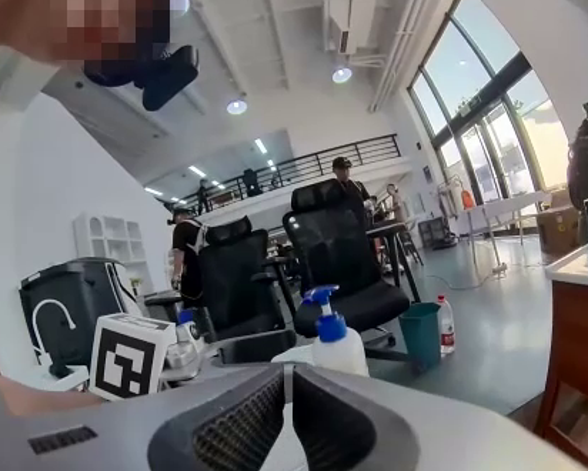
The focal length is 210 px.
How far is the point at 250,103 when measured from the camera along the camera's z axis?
21.466ft

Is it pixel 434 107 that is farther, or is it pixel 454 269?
pixel 434 107

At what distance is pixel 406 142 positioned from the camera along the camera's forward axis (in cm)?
606.3

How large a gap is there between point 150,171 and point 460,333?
877.7 centimetres

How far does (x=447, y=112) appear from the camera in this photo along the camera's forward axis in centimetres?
428.5

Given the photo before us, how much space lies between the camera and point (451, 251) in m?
4.057

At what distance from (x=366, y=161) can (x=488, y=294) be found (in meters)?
5.847

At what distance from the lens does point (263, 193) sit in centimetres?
674.3

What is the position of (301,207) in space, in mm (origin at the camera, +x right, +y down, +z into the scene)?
(52, -184, 1420)

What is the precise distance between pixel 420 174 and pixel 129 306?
23.324 feet

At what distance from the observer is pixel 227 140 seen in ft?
21.776

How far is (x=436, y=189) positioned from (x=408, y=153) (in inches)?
60.53

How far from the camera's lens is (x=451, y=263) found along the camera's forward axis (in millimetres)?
3059

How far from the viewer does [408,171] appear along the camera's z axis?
6.269 m

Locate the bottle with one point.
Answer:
(330,334)

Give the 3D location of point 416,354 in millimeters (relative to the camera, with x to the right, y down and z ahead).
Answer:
(634, 599, 921)

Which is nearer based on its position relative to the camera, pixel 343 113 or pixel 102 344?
pixel 102 344

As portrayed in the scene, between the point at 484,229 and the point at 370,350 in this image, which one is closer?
the point at 370,350
